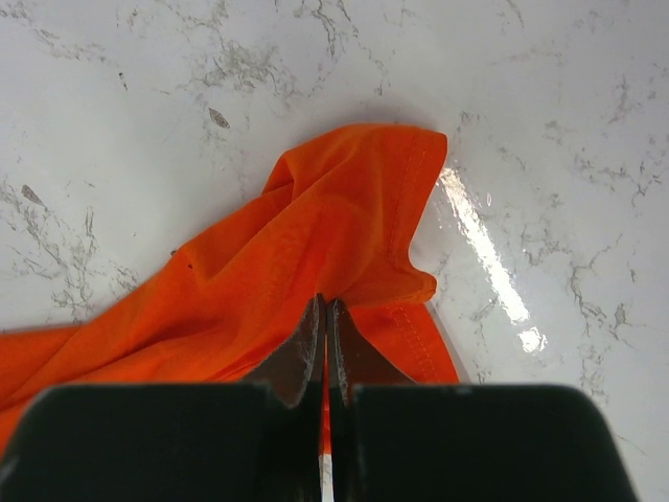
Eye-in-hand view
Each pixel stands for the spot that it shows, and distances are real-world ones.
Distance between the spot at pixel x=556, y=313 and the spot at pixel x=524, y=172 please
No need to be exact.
The distance of the spot at pixel x=556, y=313 from the spot at pixel x=524, y=172 is about 75mm.

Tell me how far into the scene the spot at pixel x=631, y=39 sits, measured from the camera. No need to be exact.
The photo places the spot at pixel x=631, y=39 at a depth of 172mm.

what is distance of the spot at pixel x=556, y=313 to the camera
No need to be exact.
The estimated depth of the spot at pixel x=556, y=313 from the camera is 209mm.

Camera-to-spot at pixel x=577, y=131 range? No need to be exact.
Relative to the camera, the spot at pixel x=577, y=131 sits at a depth of 185mm.

